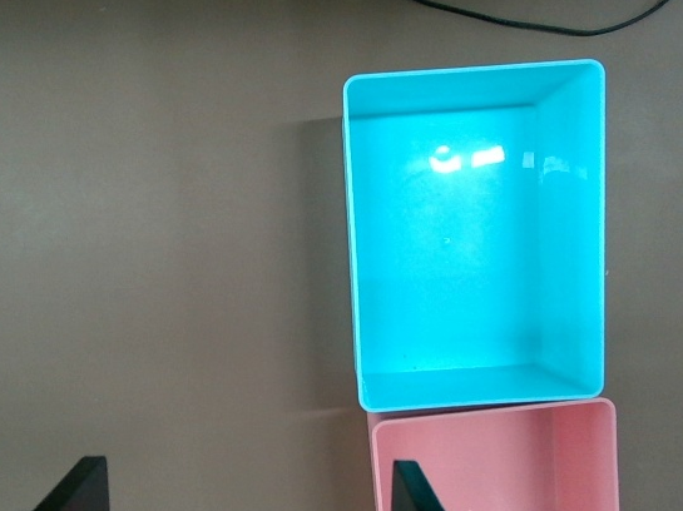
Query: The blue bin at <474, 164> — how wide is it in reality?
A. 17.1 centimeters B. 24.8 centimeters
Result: B. 24.8 centimeters
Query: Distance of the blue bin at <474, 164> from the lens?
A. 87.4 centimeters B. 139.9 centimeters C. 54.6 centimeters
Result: C. 54.6 centimeters
